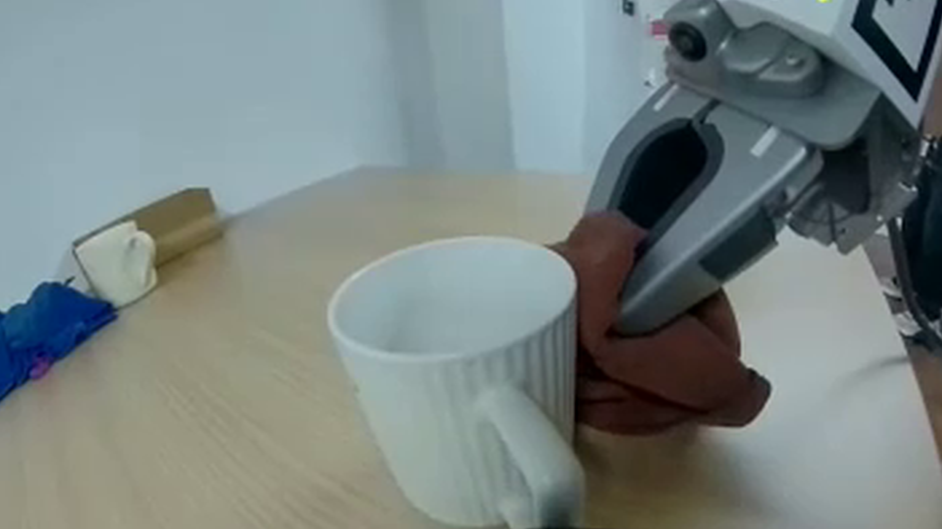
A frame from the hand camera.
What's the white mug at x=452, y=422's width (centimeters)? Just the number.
7.5
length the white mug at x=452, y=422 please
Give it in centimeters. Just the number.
12.1
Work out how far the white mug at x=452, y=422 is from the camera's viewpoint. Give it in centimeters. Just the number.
12.8
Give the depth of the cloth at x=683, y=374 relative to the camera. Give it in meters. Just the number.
0.150
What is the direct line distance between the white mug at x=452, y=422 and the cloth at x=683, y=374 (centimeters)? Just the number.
8.8
